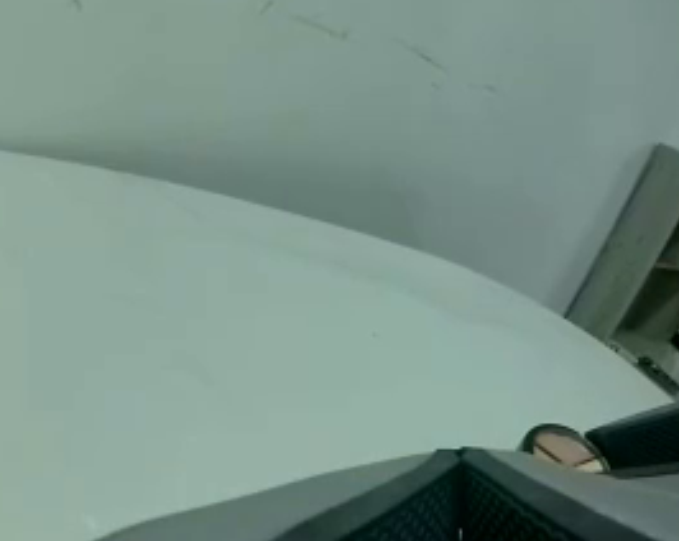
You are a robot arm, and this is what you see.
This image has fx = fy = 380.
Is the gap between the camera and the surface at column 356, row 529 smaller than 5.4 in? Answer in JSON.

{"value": true}

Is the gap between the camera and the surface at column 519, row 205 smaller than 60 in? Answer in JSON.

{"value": true}

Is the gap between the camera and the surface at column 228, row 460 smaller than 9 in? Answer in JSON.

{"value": true}

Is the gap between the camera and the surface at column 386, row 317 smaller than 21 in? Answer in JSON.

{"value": true}

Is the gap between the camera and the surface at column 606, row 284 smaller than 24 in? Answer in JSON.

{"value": false}

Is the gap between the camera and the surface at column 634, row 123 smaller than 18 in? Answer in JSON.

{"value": false}

